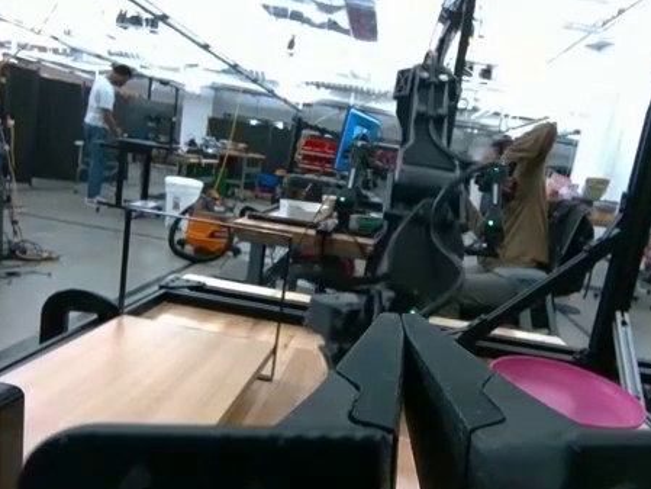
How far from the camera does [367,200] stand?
204.4 centimetres

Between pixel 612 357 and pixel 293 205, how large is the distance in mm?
1610

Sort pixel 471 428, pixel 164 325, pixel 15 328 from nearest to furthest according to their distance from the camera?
pixel 471 428 < pixel 164 325 < pixel 15 328

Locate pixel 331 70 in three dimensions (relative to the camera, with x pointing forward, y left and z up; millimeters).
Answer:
(5007, -72, 1840)

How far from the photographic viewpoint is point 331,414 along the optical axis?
6.1 cm

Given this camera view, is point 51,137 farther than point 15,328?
Yes

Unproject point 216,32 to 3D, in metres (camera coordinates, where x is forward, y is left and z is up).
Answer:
(5.086, 1.137, 2.235)

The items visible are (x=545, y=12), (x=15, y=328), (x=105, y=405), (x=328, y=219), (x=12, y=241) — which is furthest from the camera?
(x=545, y=12)

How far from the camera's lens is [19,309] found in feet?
9.222

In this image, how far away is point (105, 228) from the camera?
500.6cm

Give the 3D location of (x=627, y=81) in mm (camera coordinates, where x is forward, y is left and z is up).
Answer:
(4326, -2926, 1578)

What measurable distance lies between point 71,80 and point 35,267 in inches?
108.88

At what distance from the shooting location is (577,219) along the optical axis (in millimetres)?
2155

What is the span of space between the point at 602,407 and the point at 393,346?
670 mm

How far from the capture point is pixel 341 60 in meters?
4.965

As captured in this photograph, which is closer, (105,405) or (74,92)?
(105,405)

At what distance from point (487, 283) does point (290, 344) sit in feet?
4.997

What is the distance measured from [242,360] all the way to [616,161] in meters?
4.734

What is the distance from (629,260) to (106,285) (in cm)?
337.8

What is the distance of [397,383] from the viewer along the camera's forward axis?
7.0cm

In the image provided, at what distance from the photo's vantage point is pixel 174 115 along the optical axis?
5148 millimetres

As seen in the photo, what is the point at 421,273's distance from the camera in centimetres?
38.2

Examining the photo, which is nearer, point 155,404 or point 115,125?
point 155,404
